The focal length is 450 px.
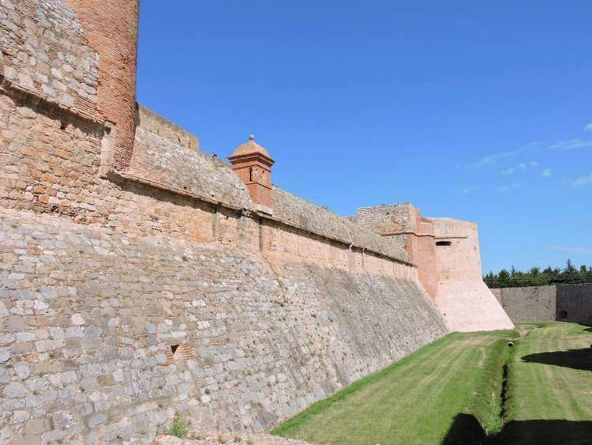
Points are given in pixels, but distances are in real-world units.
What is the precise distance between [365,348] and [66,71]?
11441mm

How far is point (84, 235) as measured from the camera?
7.00 m

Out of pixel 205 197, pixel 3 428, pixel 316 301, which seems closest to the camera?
pixel 3 428

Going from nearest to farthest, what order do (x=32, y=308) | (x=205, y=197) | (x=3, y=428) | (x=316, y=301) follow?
(x=3, y=428), (x=32, y=308), (x=205, y=197), (x=316, y=301)

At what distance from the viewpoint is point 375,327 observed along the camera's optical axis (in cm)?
1673

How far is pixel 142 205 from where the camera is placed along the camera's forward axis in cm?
842

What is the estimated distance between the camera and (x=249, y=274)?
10656mm

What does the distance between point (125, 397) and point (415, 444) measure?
4934 millimetres

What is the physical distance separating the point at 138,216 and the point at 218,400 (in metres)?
3.53

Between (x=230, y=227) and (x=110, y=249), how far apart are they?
3.99 meters

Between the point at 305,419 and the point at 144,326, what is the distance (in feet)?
12.4

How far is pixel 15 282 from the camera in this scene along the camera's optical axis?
5492 mm

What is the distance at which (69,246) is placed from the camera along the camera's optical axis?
657cm

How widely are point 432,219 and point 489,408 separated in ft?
75.6

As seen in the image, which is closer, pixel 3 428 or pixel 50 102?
pixel 3 428

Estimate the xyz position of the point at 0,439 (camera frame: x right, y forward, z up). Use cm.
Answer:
(-289, 442, -212)

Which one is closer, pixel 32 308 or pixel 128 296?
pixel 32 308

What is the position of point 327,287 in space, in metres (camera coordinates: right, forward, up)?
(1.03, 14.92, -2.13)

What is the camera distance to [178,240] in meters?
9.15

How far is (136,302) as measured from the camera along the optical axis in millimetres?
7008

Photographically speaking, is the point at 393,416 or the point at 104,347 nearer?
the point at 104,347

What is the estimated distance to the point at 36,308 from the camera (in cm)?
553

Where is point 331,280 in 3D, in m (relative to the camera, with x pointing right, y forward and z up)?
(1.26, 15.89, -2.02)
